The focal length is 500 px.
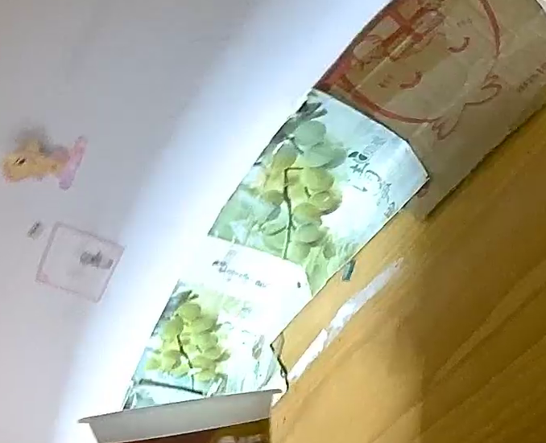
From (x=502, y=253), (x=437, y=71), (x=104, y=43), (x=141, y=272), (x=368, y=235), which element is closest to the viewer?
(x=502, y=253)

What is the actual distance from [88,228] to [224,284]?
145 millimetres

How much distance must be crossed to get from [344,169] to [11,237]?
0.303 meters

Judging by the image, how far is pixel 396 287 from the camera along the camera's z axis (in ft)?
1.156

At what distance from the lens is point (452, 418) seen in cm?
25.4

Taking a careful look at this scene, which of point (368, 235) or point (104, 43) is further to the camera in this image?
point (368, 235)

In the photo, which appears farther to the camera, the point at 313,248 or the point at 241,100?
the point at 313,248

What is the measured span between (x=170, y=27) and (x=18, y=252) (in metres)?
0.239

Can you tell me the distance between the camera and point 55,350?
49.9cm

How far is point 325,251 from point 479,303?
7.87 inches

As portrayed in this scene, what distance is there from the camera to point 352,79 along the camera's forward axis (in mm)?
376

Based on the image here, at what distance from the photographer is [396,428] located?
0.290 meters

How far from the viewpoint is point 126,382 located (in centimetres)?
53.9

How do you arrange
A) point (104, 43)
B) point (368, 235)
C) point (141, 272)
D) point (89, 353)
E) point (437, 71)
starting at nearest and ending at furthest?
point (104, 43), point (437, 71), point (368, 235), point (141, 272), point (89, 353)

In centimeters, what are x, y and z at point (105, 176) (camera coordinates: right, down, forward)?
(-14.0, -4.5, 40.1)

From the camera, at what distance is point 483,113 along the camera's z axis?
347 millimetres

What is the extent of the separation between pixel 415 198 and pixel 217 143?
0.162 metres

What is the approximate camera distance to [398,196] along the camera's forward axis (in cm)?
39.5

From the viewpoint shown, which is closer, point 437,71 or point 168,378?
point 437,71

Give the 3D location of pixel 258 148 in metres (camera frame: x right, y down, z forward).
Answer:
(-0.014, -0.060, 0.402)

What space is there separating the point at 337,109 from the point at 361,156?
0.052 m

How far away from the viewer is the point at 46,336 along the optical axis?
1.599 ft

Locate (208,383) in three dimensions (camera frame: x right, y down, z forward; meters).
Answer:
(-0.079, 0.185, 0.559)
